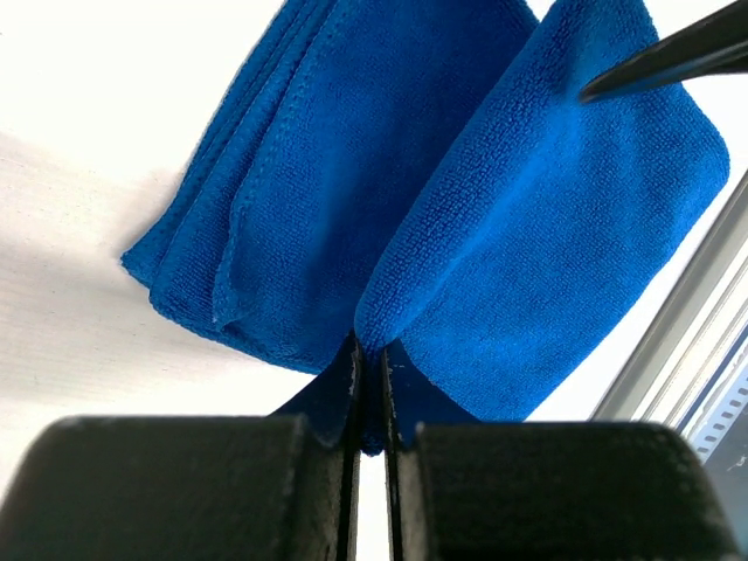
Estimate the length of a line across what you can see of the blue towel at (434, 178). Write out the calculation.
Real size ≈ 16.6 cm
Endpoints: (248, 61), (632, 302)
Apparent size = √((632 − 248)² + (302 − 61)²) = 453 px
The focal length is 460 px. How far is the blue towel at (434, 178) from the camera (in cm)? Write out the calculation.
Depth = focal length × real size ÷ apparent size = 460 × 16.6 ÷ 453 = 16.9 cm
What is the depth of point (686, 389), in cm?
31.9
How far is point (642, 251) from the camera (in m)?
0.177
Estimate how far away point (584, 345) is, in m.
0.185
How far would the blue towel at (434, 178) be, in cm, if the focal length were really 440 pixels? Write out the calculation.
Depth = focal length × real size ÷ apparent size = 440 × 16.6 ÷ 453 = 16.1 cm
